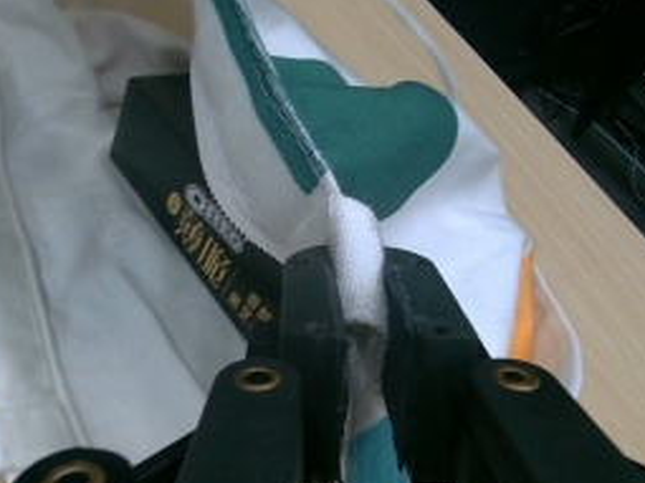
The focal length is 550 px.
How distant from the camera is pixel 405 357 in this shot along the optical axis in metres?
0.08

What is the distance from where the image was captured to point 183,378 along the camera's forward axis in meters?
0.24

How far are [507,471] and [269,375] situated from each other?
31 mm

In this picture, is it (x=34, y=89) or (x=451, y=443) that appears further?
(x=34, y=89)

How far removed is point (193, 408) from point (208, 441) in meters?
0.19

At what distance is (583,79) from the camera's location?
1.83 metres

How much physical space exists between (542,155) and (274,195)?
38.5cm

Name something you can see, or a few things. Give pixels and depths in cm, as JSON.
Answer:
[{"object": "box", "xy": [188, 208], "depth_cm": 25.6}]

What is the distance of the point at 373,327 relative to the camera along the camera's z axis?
9.6cm

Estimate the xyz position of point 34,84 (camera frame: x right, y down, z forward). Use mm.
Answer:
(-152, -83, 285)

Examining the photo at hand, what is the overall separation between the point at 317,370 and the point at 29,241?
0.21 m

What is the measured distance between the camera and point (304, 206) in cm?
12.2

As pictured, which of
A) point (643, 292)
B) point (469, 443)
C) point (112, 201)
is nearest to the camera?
point (469, 443)

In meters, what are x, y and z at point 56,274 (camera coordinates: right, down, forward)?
(-0.118, 0.015, 0.240)

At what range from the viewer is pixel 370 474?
97 millimetres

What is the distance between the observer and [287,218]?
5.08 inches

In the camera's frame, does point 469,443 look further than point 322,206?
No

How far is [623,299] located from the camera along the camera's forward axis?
39.0cm
